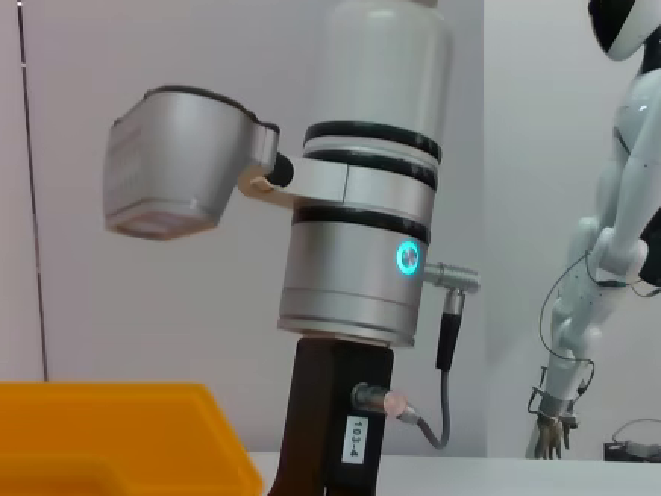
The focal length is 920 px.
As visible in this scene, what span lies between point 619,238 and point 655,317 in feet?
1.475

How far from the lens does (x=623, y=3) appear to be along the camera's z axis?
1.944m

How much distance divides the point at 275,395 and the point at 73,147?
28.0 centimetres

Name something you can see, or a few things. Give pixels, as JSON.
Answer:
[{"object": "trash can", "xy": [64, 454]}]

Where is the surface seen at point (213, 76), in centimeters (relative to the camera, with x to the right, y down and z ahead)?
(-10.0, -14.7, 80.7)

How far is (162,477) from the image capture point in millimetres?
544

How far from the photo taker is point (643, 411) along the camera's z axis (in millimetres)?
2192

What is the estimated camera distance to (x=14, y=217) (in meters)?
0.810

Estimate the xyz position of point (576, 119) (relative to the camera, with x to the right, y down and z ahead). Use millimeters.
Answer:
(581, -304, 2177)

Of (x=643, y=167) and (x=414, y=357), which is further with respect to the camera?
(x=643, y=167)

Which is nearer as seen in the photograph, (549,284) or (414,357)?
(414,357)

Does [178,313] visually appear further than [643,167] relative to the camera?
No

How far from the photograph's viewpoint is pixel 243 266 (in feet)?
2.683

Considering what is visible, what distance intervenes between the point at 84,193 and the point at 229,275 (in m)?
0.147

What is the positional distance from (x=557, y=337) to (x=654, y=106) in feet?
1.652

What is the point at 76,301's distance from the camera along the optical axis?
84.3cm

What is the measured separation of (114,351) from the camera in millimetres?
844

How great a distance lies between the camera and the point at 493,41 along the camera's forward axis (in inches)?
85.81
